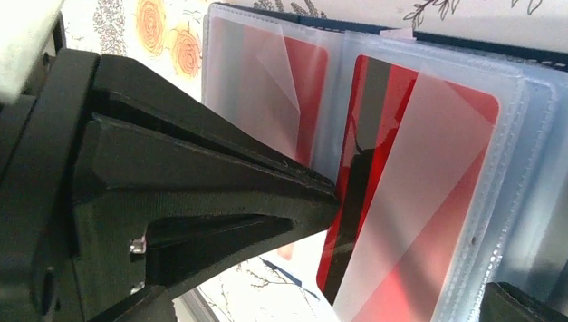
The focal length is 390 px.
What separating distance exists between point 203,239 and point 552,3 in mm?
118

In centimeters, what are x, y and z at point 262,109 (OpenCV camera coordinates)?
(-0.8, -2.0, 15.2)

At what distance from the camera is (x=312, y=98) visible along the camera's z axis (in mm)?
130

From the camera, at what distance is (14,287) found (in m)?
0.065

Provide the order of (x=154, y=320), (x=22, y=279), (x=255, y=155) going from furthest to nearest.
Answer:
(x=255, y=155) → (x=154, y=320) → (x=22, y=279)

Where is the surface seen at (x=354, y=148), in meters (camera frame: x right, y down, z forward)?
(0.022, -0.004, 0.117)

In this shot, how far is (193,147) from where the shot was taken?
3.99 inches

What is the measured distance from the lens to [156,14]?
22.1 centimetres

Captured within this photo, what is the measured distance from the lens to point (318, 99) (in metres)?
0.128

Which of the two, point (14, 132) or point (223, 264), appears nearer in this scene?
point (14, 132)

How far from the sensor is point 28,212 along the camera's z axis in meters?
0.071

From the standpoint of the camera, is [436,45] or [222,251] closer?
[436,45]

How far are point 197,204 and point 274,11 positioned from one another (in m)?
0.088

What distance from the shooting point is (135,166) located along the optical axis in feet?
0.289

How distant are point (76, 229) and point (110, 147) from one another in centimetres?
1.8

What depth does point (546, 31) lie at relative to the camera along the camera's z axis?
3.32 inches

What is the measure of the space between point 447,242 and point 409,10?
0.067 m

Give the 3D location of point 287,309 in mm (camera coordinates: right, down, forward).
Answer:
(2, 67, 174)

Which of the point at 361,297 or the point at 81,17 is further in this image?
the point at 81,17

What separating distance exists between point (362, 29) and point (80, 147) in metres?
0.086

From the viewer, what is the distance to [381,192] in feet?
0.349

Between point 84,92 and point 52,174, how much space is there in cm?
2.6

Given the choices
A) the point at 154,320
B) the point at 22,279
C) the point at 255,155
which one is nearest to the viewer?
the point at 22,279
